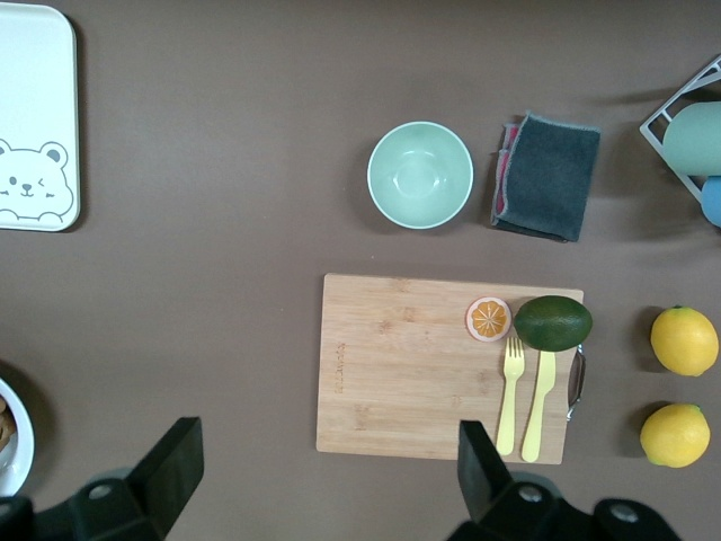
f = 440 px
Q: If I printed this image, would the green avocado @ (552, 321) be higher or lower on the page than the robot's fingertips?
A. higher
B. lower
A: A. higher
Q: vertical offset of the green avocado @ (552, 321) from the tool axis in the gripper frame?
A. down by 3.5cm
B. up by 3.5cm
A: A. down by 3.5cm
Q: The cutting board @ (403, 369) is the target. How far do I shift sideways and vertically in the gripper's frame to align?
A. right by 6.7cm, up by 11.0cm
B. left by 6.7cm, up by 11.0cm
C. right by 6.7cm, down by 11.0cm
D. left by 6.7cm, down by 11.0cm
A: C. right by 6.7cm, down by 11.0cm
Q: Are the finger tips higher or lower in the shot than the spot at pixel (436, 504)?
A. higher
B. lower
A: A. higher
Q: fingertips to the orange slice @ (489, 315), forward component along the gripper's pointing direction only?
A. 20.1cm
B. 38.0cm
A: B. 38.0cm
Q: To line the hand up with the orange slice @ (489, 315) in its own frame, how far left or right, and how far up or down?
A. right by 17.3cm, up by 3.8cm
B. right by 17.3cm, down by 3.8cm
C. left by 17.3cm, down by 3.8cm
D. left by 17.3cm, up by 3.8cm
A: B. right by 17.3cm, down by 3.8cm
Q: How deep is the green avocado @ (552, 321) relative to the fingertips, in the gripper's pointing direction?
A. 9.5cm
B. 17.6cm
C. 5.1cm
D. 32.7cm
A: D. 32.7cm
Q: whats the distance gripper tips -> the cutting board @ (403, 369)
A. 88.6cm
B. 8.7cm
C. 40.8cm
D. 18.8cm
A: C. 40.8cm
